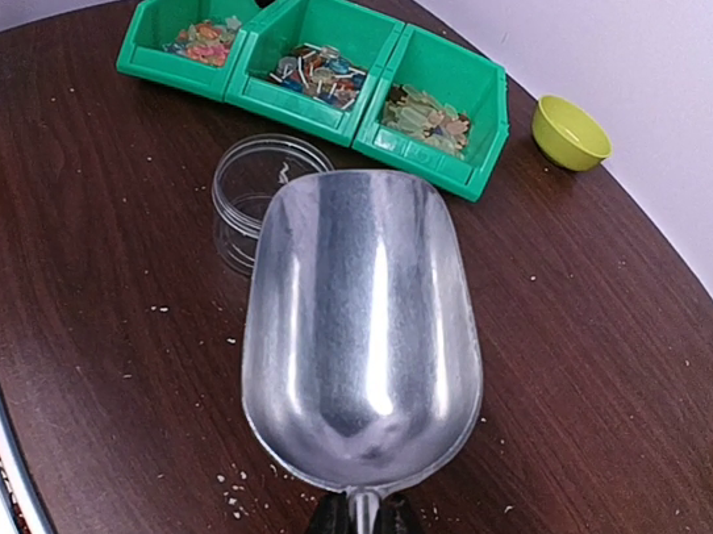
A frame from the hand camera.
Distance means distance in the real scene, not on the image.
### How long would a straight line from point column 297, row 159 to point column 663, row 430 be?
roughly 40.6 cm

### I'm trying to figure out if point column 614, row 483 or point column 582, row 96 is closer to the camera. Which?
point column 614, row 483

### the depth at point column 94, row 478?
roughly 20.5 cm

### Find the distance between point column 130, row 436 and the camera.
roughly 22.6 cm

